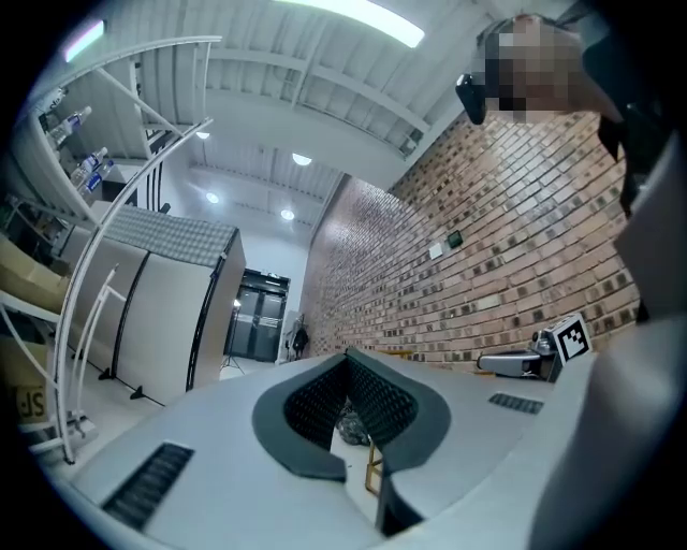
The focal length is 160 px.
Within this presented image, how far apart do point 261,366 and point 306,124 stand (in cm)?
523.8

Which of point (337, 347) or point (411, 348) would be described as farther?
point (337, 347)

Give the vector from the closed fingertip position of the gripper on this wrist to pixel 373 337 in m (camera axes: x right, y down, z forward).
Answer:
(0.251, 0.558, 1.308)

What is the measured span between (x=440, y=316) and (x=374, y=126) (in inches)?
78.32

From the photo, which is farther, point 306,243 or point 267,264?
point 306,243

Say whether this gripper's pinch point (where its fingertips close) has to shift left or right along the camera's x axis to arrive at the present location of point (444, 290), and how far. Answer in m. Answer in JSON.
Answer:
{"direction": "right", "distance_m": 0.594}

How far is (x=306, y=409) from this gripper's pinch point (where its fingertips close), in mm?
58

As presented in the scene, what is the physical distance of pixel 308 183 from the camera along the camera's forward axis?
5.192m

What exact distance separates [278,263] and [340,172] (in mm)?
3961

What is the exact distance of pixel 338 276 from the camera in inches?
104.42

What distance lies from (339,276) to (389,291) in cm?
132.7

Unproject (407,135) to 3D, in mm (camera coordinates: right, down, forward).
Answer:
(709, -1541, 1454)

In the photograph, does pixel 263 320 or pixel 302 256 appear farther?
pixel 302 256

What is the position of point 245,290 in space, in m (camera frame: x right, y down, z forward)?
(-3.543, 0.681, 5.229)

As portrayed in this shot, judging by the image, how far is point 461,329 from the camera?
0.724 meters

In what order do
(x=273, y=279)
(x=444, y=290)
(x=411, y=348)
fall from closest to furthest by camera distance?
1. (x=444, y=290)
2. (x=411, y=348)
3. (x=273, y=279)

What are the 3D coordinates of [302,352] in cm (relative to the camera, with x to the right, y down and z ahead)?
(-93.9, 179.6, 329.1)

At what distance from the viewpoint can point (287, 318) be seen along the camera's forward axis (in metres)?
4.916

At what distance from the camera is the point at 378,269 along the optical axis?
1.625 m

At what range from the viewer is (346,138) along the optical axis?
1327mm

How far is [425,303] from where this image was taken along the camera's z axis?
99.6 cm

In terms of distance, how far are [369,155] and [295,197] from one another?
474.5 cm

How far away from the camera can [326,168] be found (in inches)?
182.60

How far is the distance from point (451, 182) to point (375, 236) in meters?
1.013

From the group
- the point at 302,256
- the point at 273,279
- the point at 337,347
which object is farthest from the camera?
the point at 302,256

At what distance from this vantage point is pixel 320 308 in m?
3.205

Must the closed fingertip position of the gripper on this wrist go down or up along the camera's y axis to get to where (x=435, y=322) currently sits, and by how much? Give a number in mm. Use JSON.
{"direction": "down", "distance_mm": 259}
